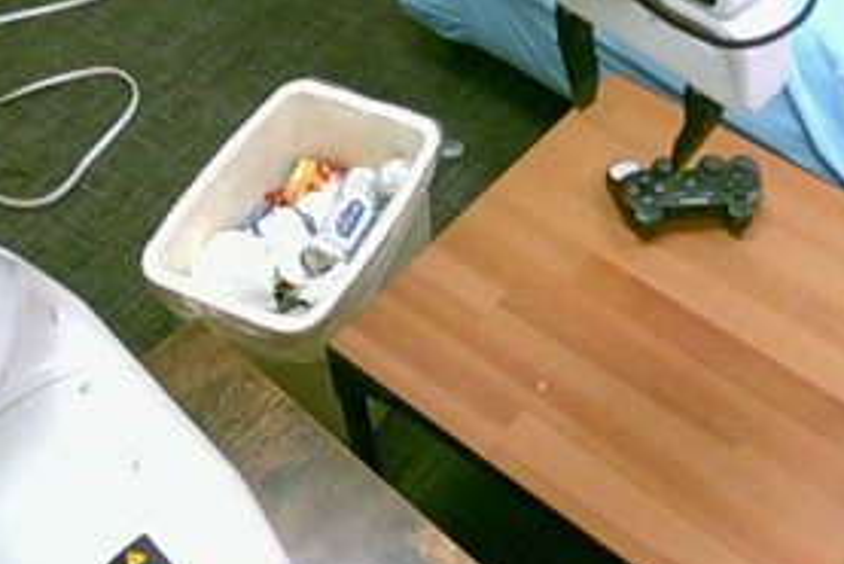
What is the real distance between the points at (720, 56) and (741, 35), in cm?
3.5
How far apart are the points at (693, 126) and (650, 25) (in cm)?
7.8
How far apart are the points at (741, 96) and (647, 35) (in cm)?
7.4
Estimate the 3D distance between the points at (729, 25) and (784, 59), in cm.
5.4
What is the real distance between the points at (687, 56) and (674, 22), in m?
0.023
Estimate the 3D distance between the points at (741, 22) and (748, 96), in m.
0.053
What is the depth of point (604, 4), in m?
0.744
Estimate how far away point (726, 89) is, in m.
0.702
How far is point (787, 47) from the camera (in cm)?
68.8
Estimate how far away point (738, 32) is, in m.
0.657
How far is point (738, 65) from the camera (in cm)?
67.6
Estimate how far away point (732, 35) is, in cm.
66.1
